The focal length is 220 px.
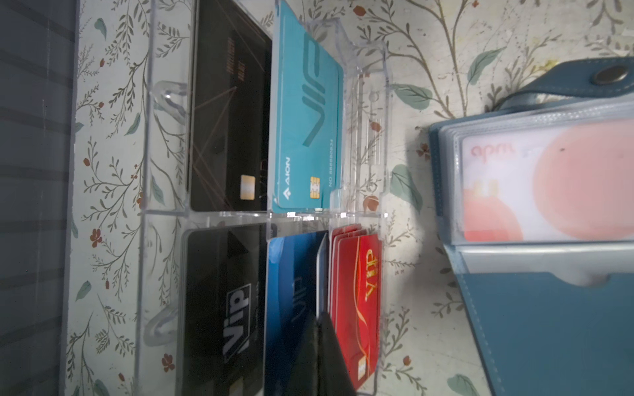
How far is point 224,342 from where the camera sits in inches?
3.87

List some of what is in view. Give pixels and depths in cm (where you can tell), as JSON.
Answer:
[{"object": "blue credit card", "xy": [322, 274], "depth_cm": 11.5}, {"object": "card holder", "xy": [549, 326], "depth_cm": 9.6}, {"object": "clear acrylic rack", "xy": [384, 102]}]

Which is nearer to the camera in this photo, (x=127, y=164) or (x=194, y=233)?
(x=194, y=233)

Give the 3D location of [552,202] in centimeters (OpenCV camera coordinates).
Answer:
(11.9, 0.2, 11.3)

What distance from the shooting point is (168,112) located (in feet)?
0.715

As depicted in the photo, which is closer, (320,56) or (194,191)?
(194,191)

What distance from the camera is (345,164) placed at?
169 millimetres

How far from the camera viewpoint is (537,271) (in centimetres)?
11.4

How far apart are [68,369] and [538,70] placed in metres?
0.497

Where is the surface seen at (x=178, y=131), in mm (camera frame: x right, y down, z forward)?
(-134, -60, 214)

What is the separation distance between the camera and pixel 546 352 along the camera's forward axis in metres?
0.089

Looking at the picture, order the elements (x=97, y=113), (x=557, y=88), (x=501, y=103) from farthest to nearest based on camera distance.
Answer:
(x=97, y=113) > (x=501, y=103) > (x=557, y=88)

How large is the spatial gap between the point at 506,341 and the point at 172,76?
305 mm

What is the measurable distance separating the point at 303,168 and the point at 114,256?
24.9cm

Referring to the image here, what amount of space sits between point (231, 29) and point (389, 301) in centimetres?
17.6

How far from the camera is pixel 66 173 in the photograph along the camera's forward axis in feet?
0.934

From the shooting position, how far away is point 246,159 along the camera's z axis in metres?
0.108

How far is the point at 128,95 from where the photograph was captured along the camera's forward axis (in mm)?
234
